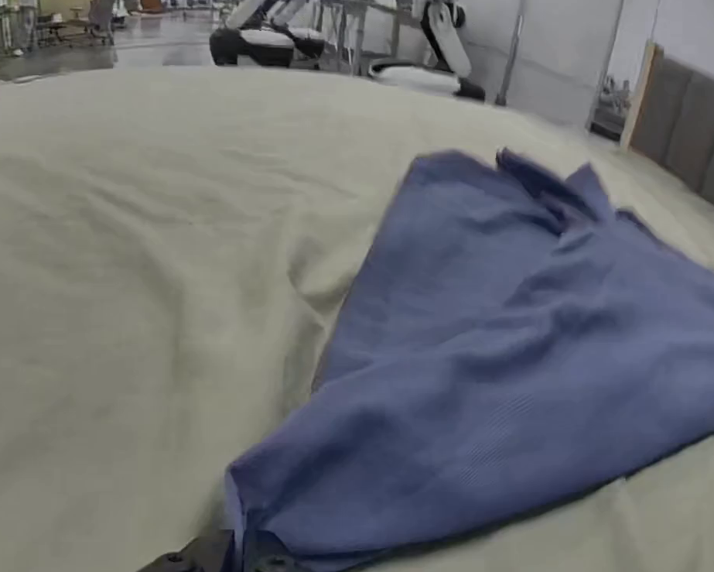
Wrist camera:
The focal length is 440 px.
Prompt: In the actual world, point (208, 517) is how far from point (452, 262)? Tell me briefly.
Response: About 20.8 cm, straight-line.

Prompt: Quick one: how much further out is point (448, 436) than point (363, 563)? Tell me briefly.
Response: By about 3.8 cm.

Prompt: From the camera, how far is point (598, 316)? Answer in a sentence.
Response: Its depth is about 27.0 cm.

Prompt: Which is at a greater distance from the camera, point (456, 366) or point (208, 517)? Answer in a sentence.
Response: Point (456, 366) is farther.

